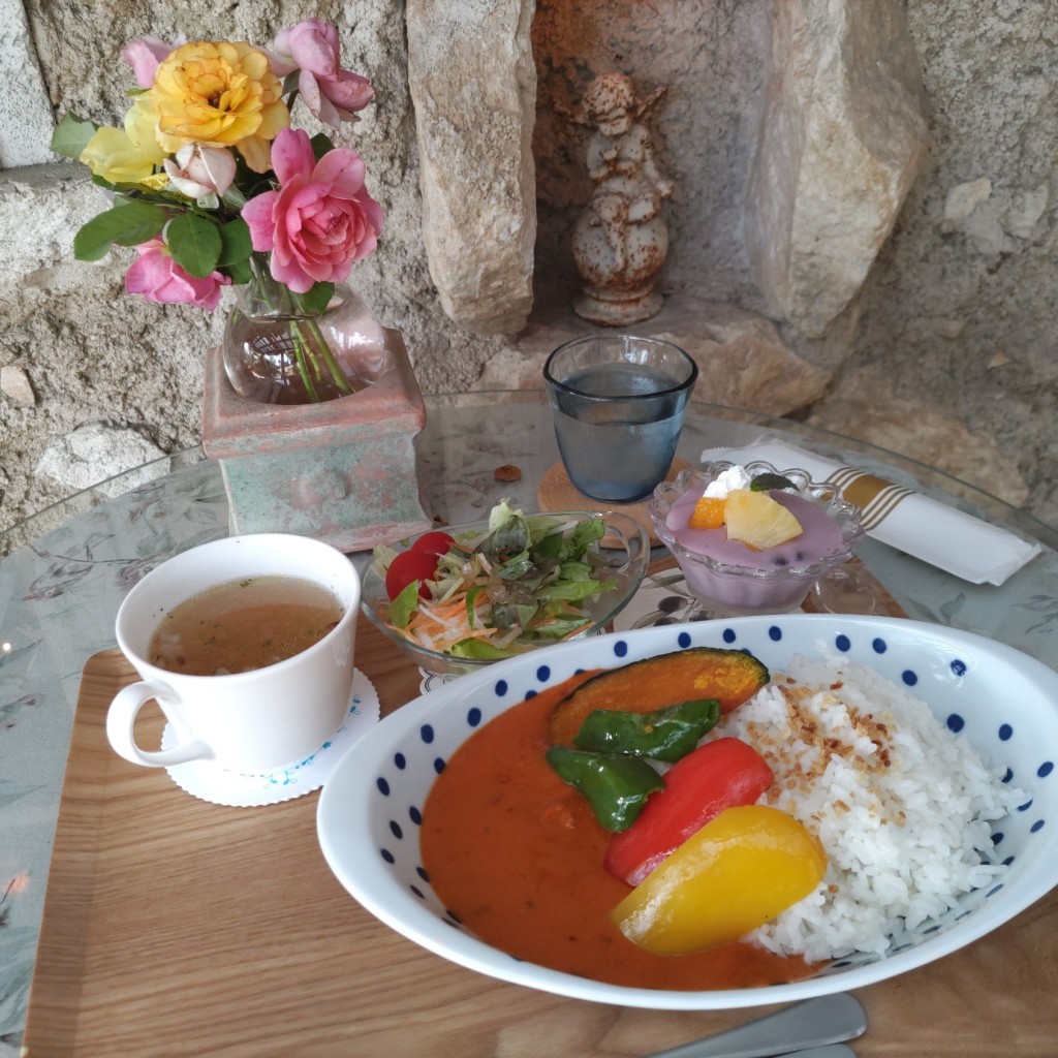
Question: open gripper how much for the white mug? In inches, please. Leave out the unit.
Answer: 3.8

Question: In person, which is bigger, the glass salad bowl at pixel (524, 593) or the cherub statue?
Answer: cherub statue

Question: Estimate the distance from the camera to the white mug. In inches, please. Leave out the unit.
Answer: 22.3

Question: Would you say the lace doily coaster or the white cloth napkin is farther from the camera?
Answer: white cloth napkin

